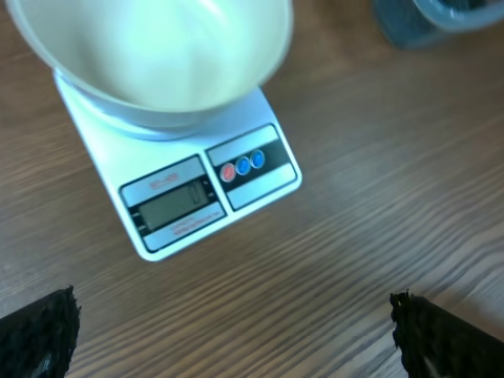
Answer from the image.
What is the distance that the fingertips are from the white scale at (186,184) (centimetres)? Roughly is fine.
18 cm, roughly.
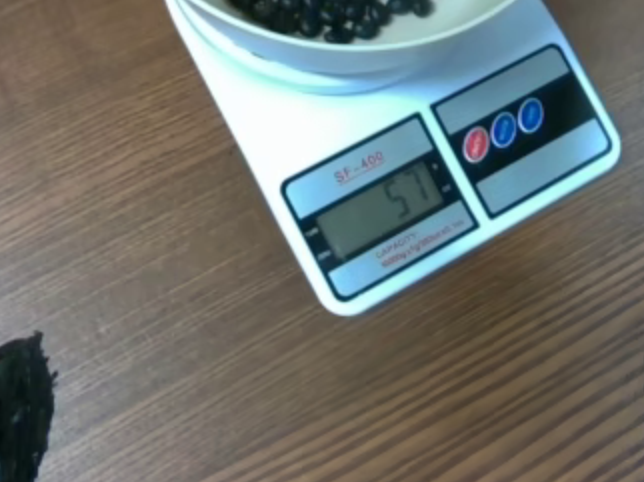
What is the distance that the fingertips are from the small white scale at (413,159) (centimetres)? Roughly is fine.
18 cm, roughly.
